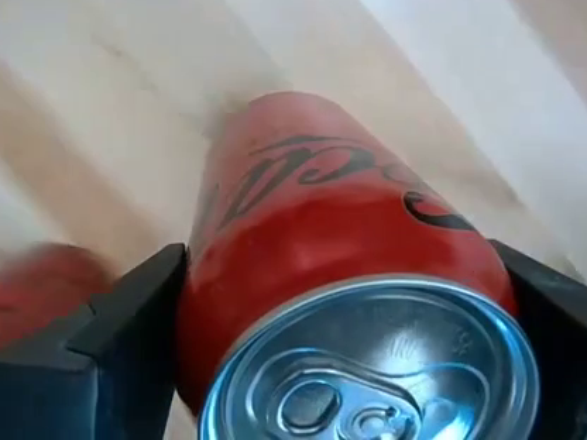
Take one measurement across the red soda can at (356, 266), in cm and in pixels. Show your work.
Real span ≈ 5.3 cm
Edge pixels: (191, 266), (501, 266)
Span in pixels = 501 − 191 = 310 px
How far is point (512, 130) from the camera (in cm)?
18.8
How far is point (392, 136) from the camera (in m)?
0.192
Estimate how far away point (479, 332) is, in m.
0.068
